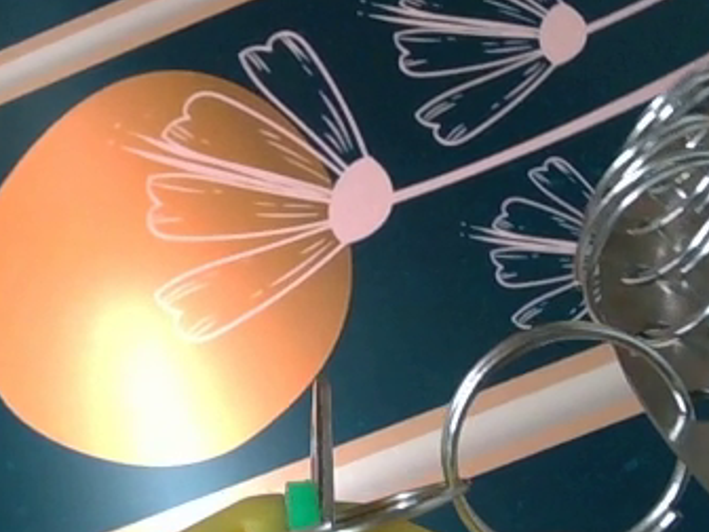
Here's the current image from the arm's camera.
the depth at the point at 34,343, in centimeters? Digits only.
53.6

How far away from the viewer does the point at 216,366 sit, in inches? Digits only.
20.4

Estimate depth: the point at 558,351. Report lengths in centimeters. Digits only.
49.8

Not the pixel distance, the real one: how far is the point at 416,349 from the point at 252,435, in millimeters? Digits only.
113

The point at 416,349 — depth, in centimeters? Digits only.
50.8

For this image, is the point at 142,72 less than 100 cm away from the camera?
Yes.

